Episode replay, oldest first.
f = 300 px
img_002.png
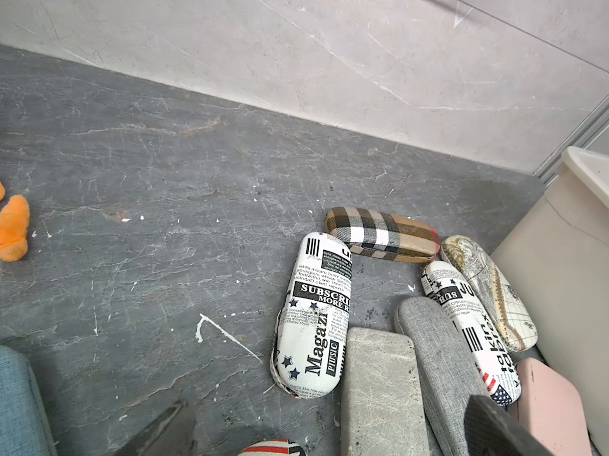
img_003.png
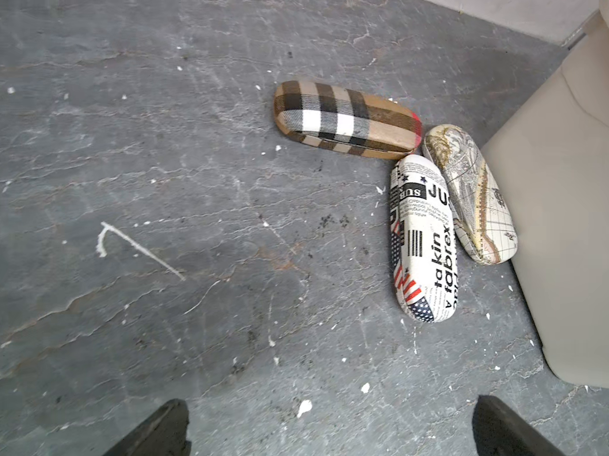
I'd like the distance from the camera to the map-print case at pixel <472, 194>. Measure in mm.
About 312 mm
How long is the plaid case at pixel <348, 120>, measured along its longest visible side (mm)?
About 155 mm
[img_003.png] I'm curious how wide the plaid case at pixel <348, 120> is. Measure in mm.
About 60 mm
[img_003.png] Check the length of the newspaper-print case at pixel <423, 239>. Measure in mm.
About 156 mm
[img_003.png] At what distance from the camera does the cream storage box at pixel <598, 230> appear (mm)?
About 253 mm
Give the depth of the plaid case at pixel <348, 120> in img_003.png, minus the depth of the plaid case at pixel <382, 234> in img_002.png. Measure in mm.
-82 mm
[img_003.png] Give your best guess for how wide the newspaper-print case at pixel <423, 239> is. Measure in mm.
About 62 mm
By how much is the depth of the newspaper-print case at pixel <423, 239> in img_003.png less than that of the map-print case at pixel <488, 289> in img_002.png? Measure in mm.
105 mm
